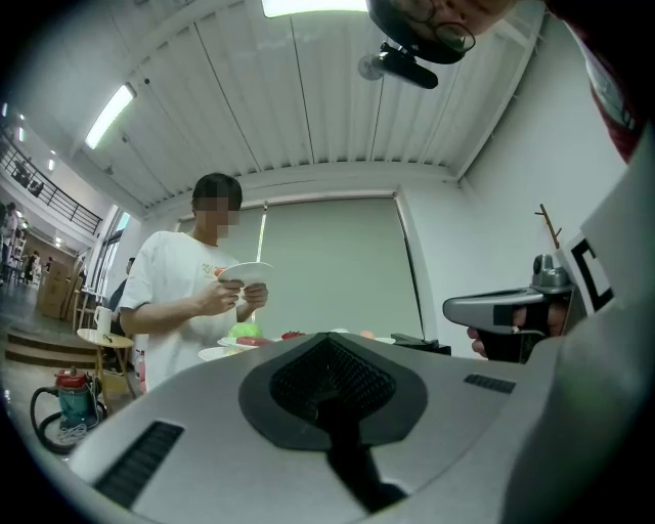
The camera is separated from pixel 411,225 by 155 cm.
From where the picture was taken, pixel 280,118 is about 120 cm away.
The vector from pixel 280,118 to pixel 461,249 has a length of 228 cm.
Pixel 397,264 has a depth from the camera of 156 cm.
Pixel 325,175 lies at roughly 171 cm from the camera.
